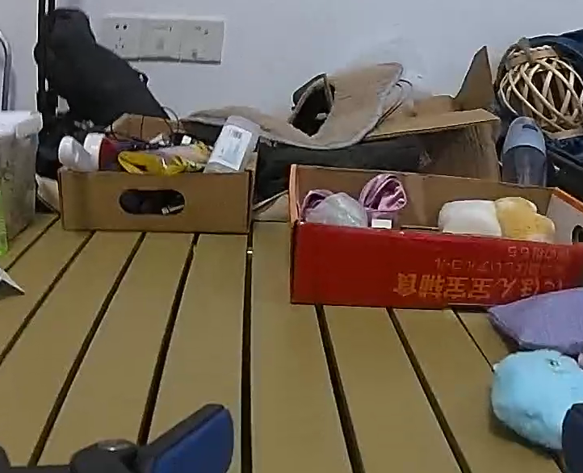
Which is closer: pixel x=38, y=177, pixel x=16, y=177? Format: JSON

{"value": "pixel x=16, y=177"}

Where along the depth axis is pixel x=439, y=356, counting from the camera in inches? Format: JSON

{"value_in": 17.0}

How far is pixel x=39, y=291 to pixel x=38, y=177 in inches? Format: JSON

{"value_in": 11.7}

Please tell me whether pixel x=39, y=291 or pixel x=492, y=142 is farther from the camera. Format: JSON

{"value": "pixel x=492, y=142"}

Distance of pixel x=421, y=19 from camera < 19 inches? Format: JSON

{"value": false}

What distance is pixel x=141, y=192 from the camera at in inches? Format: JSON

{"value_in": 25.3}

